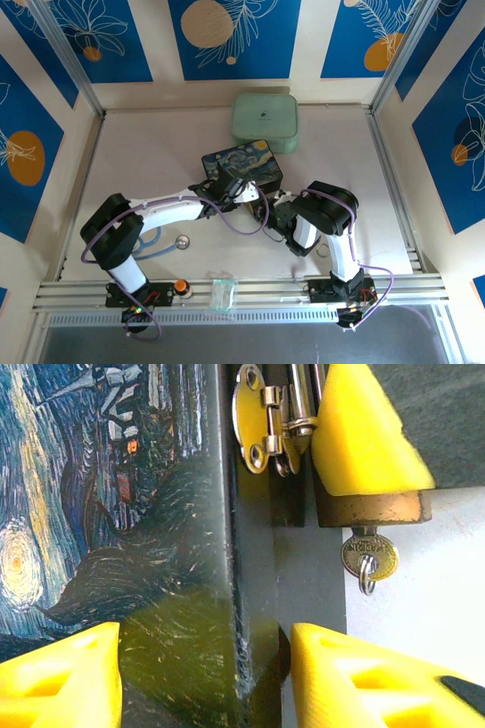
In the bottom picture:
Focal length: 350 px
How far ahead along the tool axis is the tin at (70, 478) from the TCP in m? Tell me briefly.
That'd be 0.022 m.
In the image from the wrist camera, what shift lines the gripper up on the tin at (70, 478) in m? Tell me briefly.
Slide 0.039 m left and 0.039 m up.
